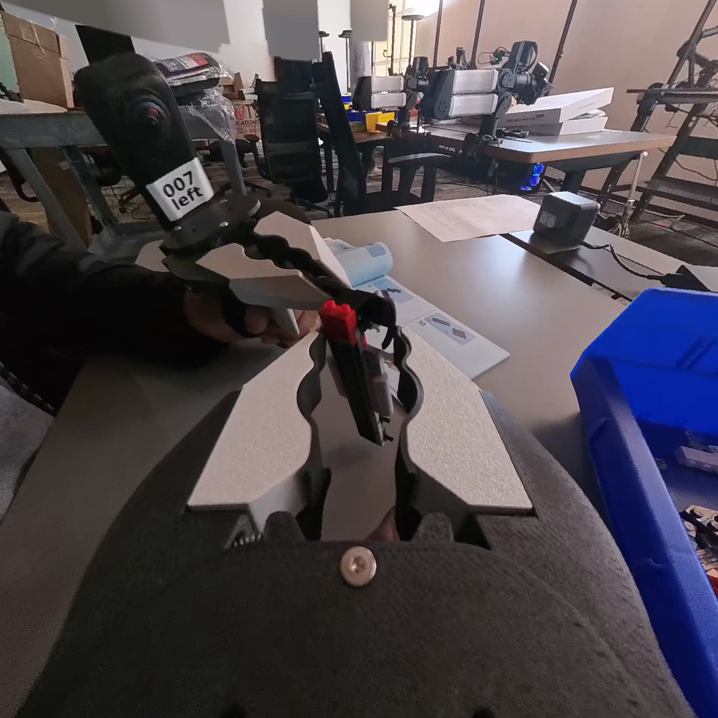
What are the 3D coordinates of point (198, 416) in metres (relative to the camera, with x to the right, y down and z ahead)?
(-0.131, 0.047, 0.246)

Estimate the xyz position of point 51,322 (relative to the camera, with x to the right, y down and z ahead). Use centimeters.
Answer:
(-28.6, -3.4, 28.0)

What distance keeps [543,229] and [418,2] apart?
6.42 metres

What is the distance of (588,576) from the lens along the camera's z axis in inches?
2.11

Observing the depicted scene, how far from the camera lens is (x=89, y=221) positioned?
6.852ft

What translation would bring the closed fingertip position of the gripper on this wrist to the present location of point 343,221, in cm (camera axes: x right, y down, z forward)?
(-2.8, -24.9, 42.3)

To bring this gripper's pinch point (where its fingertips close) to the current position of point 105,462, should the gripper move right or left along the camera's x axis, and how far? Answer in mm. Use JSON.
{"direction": "left", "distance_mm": 181}

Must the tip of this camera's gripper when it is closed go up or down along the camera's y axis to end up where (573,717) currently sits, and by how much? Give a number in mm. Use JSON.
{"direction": "down", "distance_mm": 59}

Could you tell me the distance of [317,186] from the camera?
108.69 inches

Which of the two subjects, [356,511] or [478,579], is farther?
[356,511]

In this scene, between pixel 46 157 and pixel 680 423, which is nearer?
pixel 680 423

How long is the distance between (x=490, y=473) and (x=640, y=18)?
4899mm

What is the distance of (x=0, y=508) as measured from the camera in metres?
0.19

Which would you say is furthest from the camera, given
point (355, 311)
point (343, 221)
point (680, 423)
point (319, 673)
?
point (343, 221)

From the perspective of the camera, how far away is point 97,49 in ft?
8.46

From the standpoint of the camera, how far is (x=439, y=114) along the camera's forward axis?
100.6 centimetres

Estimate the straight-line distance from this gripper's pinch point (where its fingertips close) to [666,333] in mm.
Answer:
205

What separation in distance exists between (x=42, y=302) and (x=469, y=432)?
380 mm

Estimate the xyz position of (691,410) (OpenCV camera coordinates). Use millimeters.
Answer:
(238, 37, 216)

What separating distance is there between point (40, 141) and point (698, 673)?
7.037ft

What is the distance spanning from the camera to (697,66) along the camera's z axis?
2093 millimetres

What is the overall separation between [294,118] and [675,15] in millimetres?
3417

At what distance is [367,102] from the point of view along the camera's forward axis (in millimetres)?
1448

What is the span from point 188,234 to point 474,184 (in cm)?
465.6

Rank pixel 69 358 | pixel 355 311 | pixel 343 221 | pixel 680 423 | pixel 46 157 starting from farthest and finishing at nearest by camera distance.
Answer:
pixel 46 157 → pixel 343 221 → pixel 69 358 → pixel 680 423 → pixel 355 311

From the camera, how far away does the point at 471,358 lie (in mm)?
289

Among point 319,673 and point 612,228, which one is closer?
point 319,673
